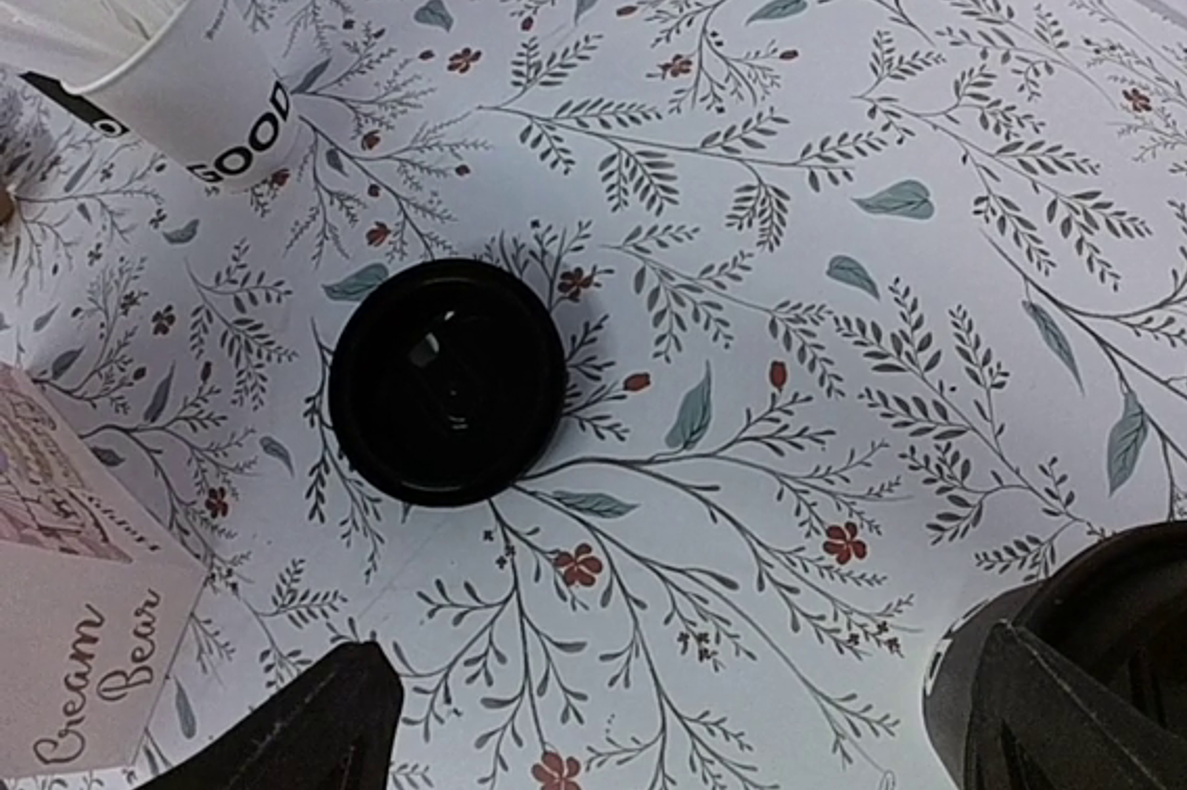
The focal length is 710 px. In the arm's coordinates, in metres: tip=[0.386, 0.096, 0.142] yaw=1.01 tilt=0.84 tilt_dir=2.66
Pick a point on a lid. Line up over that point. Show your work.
Lid: pixel (448, 368)
Going straight down, the gripper lands at: (719, 638)
Offset right in the image ≈ -0.096 m
Offset up in the image ≈ 0.097 m
Image right, in the arm's axes = (cos(yaw), sin(yaw)) = (cos(1.01), sin(1.01)) = (0.532, 0.847)
Image up, in the arm's axes = (-sin(yaw), cos(yaw)) = (-0.847, 0.532)
Move = offset right × image right + offset up × image up = -0.096 × (0.532, 0.847) + 0.097 × (-0.847, 0.532) = (-0.133, -0.030) m
New position = tip + move = (0.386, 0.096) + (-0.133, -0.030) = (0.253, 0.066) m
Length of the move = √((-0.133)² + (-0.030)²) = 0.136 m
Lined up before the move (within 0.02 m)? 0.136 ≥ 0.02, so no
